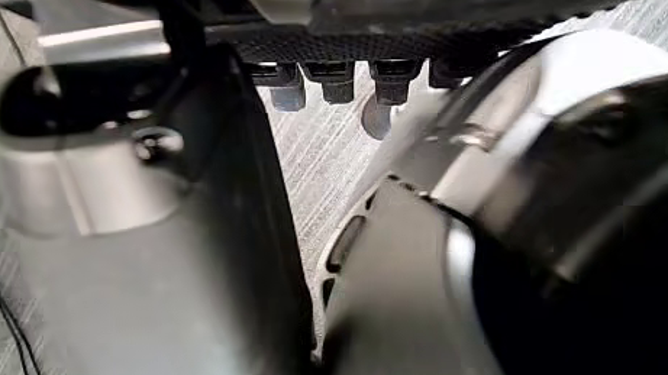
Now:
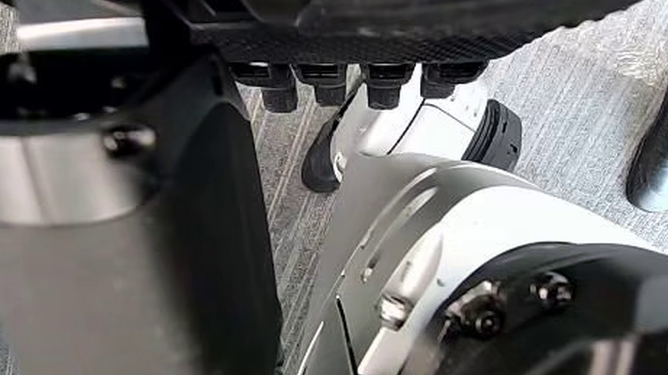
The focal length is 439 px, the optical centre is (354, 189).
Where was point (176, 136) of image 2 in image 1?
on the gripper
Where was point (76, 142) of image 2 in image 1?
moved
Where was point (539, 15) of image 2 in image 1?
on the gripper
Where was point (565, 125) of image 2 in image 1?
hidden
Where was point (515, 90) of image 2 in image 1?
hidden
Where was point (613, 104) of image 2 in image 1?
hidden
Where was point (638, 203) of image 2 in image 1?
hidden
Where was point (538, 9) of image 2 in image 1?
on the gripper
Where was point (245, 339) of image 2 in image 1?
on the gripper
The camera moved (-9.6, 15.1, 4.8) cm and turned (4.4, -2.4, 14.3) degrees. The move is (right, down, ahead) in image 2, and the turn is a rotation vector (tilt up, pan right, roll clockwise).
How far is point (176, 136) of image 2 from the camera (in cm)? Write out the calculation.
In image 1: it moves with the camera, so can't triangulate
Estimated depth ≈ 5.0 cm
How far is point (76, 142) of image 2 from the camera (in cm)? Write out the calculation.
In image 1: it moved, so can't triangulate
Estimated depth ≈ 4.2 cm
